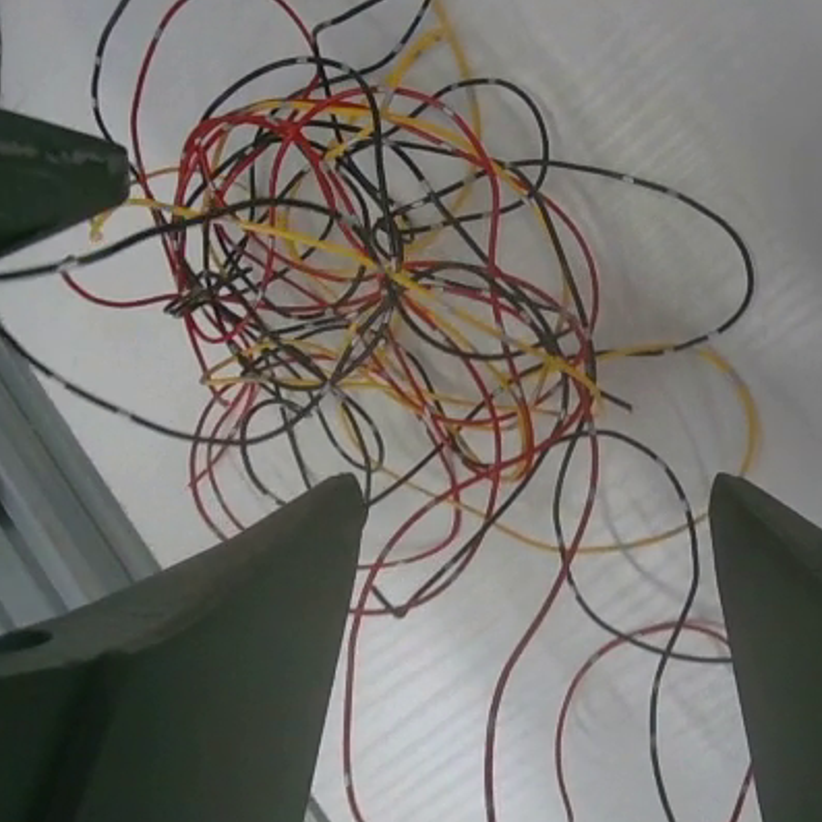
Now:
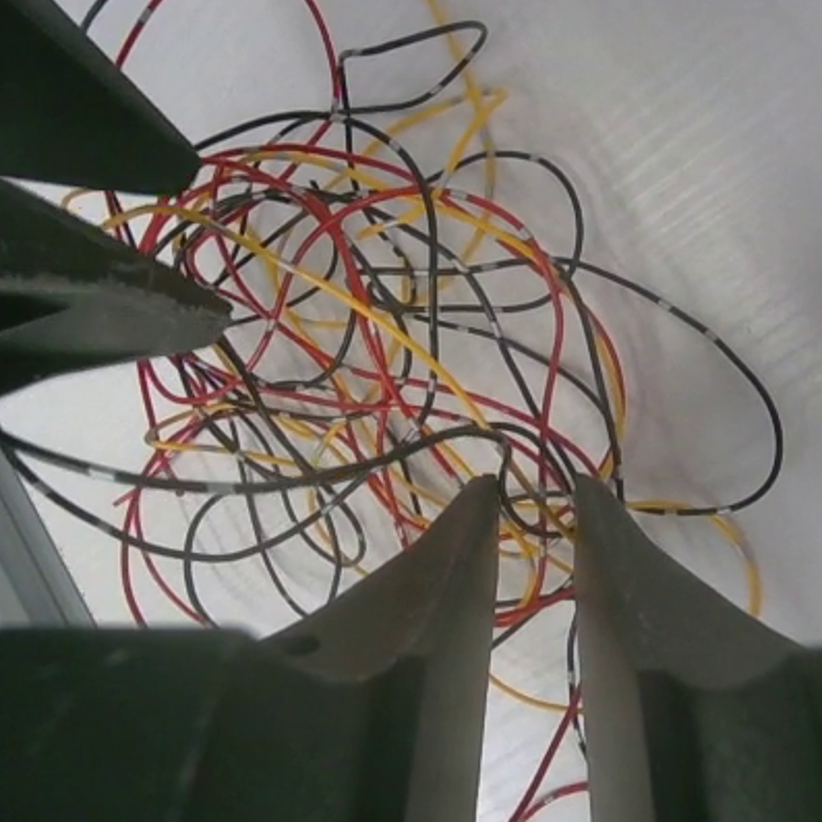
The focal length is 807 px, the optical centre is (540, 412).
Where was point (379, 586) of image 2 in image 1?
on the gripper
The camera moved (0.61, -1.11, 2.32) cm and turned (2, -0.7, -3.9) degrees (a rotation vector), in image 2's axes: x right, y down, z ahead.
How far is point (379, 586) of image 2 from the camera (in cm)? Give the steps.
Match in image 1: it moves with the camera, so can't triangulate
Estimated depth ≈ 9.4 cm
